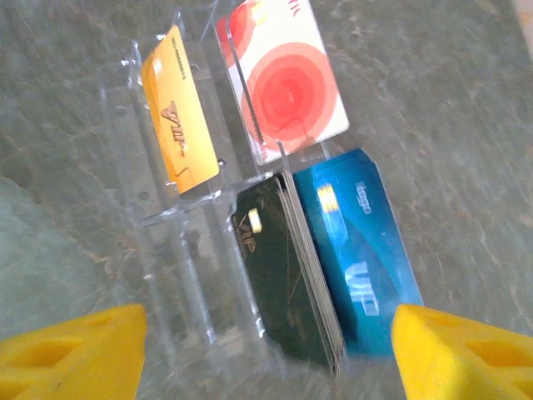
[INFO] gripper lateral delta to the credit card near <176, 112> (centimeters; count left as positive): 5
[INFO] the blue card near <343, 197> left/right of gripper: right
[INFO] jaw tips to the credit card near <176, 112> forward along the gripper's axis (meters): 0.12
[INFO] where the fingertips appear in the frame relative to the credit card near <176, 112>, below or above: below
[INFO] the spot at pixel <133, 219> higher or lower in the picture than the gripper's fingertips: higher
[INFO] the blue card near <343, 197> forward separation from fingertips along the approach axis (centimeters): 6
